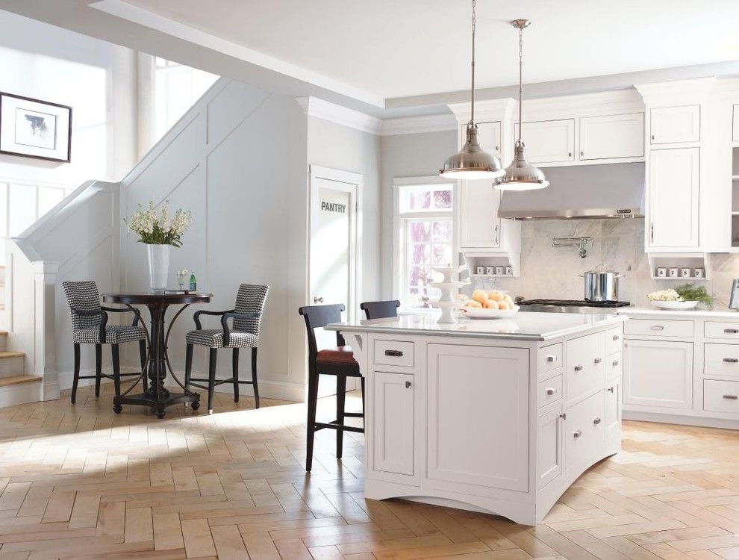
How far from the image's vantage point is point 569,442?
408cm

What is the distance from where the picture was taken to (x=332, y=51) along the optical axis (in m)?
5.78

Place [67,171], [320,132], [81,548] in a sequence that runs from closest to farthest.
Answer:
[81,548] → [320,132] → [67,171]

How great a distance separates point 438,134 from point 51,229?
12.7 feet

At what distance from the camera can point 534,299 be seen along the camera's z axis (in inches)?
272

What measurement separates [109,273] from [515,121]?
435cm

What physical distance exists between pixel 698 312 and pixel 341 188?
10.9ft

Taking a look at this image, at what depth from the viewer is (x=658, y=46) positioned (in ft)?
18.3

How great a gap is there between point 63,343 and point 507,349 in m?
5.35

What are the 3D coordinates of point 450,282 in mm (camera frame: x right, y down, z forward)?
(427, 14, 4102)

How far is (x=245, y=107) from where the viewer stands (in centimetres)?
724

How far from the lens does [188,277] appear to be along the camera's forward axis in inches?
302

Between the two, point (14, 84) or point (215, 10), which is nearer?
point (215, 10)

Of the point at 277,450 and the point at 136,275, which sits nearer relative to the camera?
the point at 277,450

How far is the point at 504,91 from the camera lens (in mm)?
6832

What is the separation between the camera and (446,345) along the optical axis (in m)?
3.74

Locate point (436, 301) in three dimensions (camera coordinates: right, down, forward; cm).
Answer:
(35, 11, 411)

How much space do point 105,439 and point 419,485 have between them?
8.25ft

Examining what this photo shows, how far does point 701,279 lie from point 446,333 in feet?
12.0

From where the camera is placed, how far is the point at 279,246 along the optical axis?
7.07 metres

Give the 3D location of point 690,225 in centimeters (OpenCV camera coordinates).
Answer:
(254, -43, 615)

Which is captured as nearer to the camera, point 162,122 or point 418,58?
point 418,58

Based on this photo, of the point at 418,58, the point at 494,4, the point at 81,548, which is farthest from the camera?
the point at 418,58
